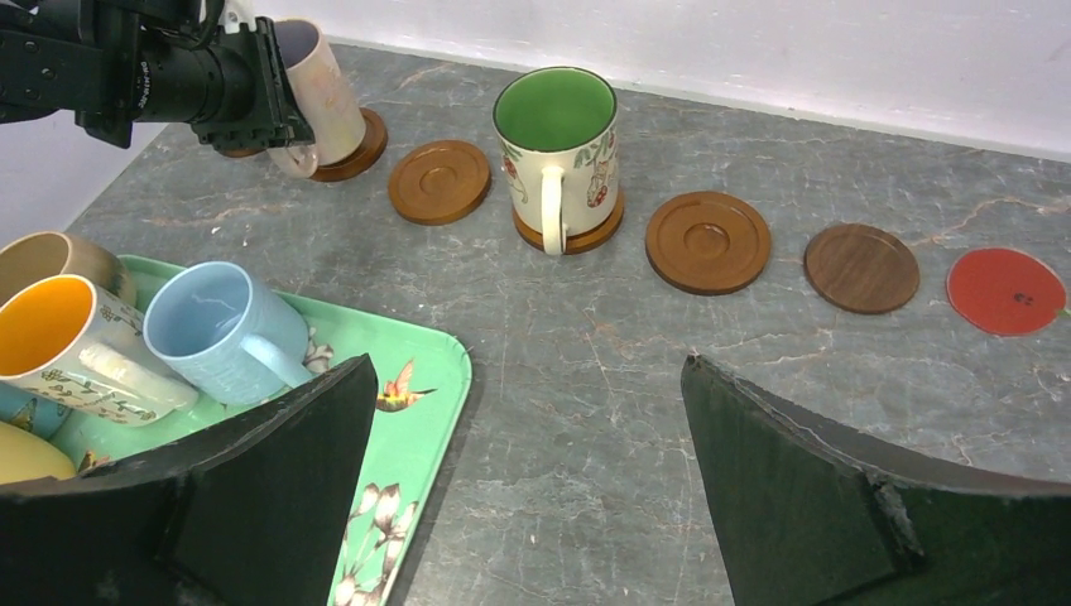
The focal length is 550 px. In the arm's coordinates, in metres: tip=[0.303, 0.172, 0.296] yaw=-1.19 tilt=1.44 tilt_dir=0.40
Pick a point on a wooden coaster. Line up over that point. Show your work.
Wooden coaster: at (860, 265)
Where the gripper would land: (583, 534)
Offset right in the image: about 0.246 m
Offset up in the image: about 0.208 m
Image right, in the arm's axes = (cos(yaw), sin(yaw)) = (cos(-1.19), sin(-1.19)) = (0.372, -0.928)
Image up, in the arm's axes = (-sin(yaw), cos(yaw)) = (0.928, 0.372)
Move = offset right * image right + offset up * image up = 0.246 * (0.372, -0.928) + 0.208 * (0.928, 0.372) = (0.285, -0.151) m
Target = tip + move = (0.303, 0.172) + (0.285, -0.151) = (0.588, 0.021) m
Distance to move = sqrt(0.285^2 + (-0.151)^2) = 0.323 m
Already lined up (within 0.02 m)? 0.323 >= 0.02, so no
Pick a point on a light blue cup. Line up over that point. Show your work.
Light blue cup: at (246, 366)
Where the gripper would land: (583, 534)
Offset right in the image: about -0.259 m
Offset up in the image: about 0.119 m
Image right, in the arm's axes = (cos(yaw), sin(yaw)) = (cos(-1.19), sin(-1.19)) = (0.372, -0.928)
Image up, in the arm's axes = (-sin(yaw), cos(yaw)) = (0.928, 0.372)
Move = offset right * image right + offset up * image up = -0.259 * (0.372, -0.928) + 0.119 * (0.928, 0.372) = (0.014, 0.285) m
Target = tip + move = (0.303, 0.172) + (0.014, 0.285) = (0.317, 0.457) m
Distance to move = sqrt(0.014^2 + 0.285^2) = 0.285 m
Already lined up (within 0.02 m)? 0.285 >= 0.02, so no
